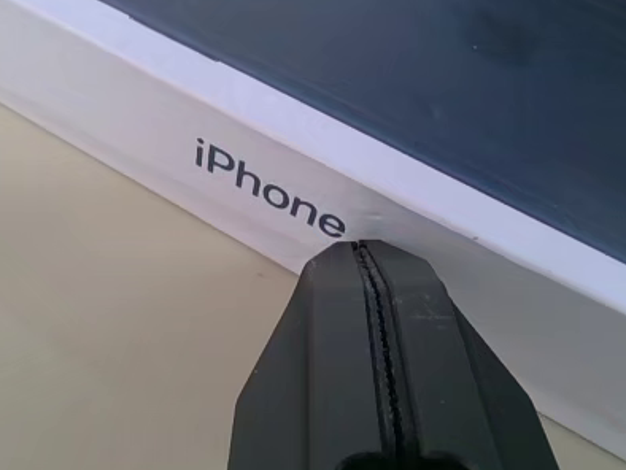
Between the white box @ 617,413 and the spot at pixel 78,397, the distance is 92 mm.
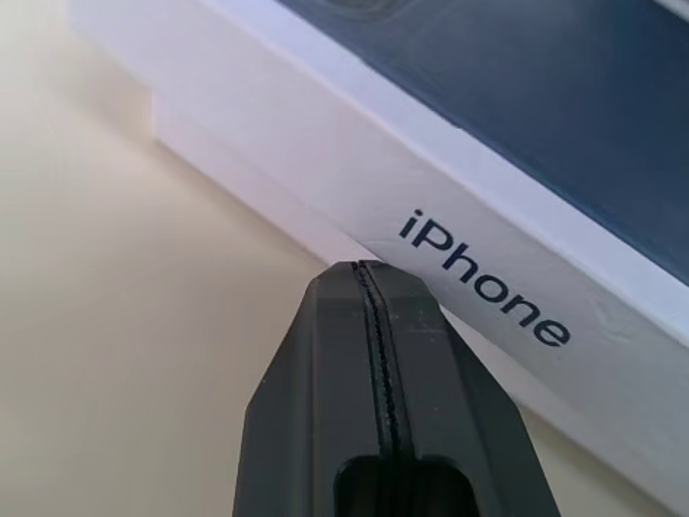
Between the spot at pixel 650,21 and the spot at pixel 613,465, the distance is 96 mm.
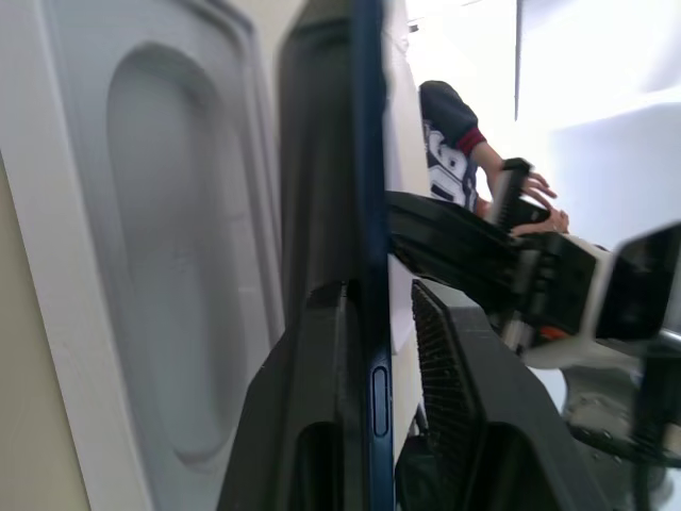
Between the spot at pixel 605,267 and the spot at pixel 458,247, the distance is 64 mm.
